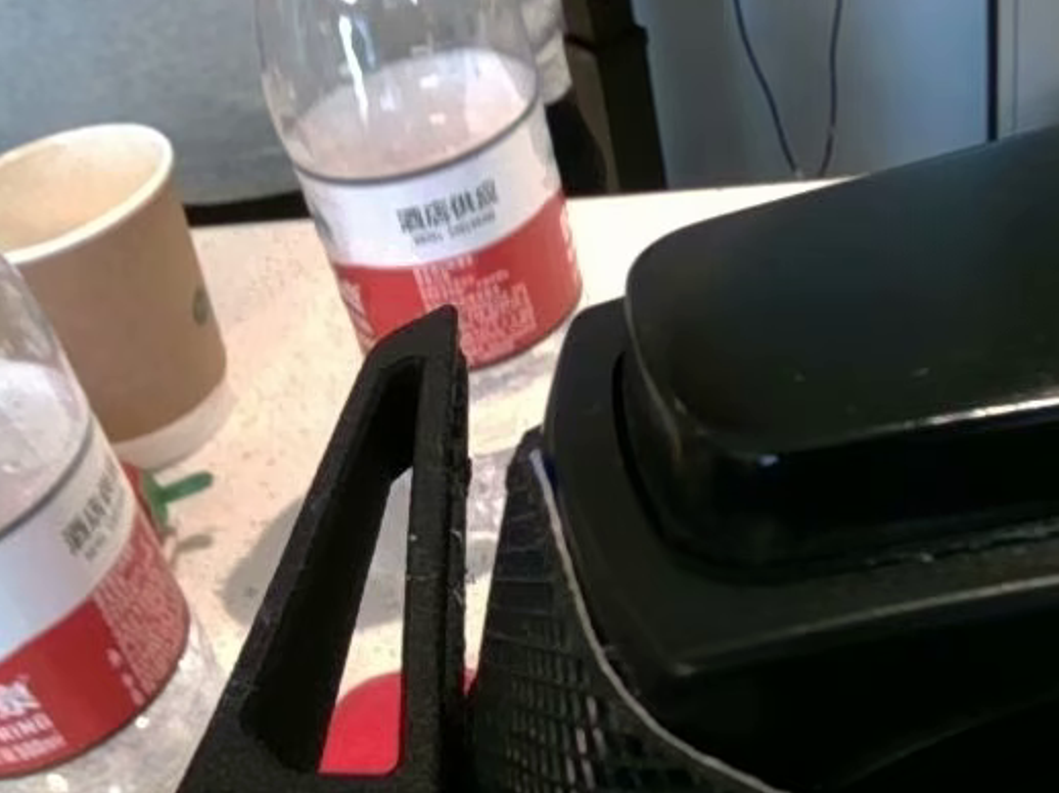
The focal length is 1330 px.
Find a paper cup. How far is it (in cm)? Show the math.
Location: (74, 209)
Opposite edges: (39, 140), (223, 418)
Span in pixels = √((223 − 39)² + (418 − 140)²) = 333 px
True span ≈ 10.9 cm
Depth = focal length × true span ÷ span in pixels = 1330 × 10.9 ÷ 333 = 43.5 cm
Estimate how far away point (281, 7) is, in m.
0.298
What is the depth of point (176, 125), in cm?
59.9
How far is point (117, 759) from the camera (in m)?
0.276
